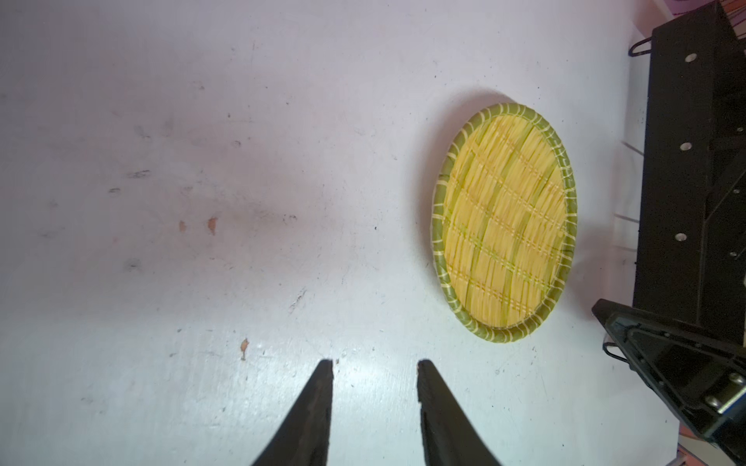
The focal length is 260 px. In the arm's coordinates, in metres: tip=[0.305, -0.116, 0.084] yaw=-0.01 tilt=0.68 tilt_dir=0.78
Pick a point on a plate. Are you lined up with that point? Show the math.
Plate: pixel (504, 225)
Going straight down, the gripper lands at: (316, 317)
Error right in the image ≈ 0.159 m
Error up in the image ≈ 0.053 m
Image right, in the arm's axes = (cos(yaw), sin(yaw)) = (cos(-0.01), sin(-0.01)) = (1.000, -0.010)
Image up, in the arm's axes = (-sin(yaw), cos(yaw)) = (0.010, 1.000)
Move = error right × image right + error up × image up = 0.159 × (1.000, -0.010) + 0.053 × (0.010, 1.000) = (0.160, 0.051) m
New position = tip + move = (0.305, -0.116) + (0.160, 0.051) = (0.465, -0.065) m
Distance to move = √(0.160² + 0.051²) = 0.168 m
Lined up (within 0.02 m)? 0.168 ≥ 0.02, so no
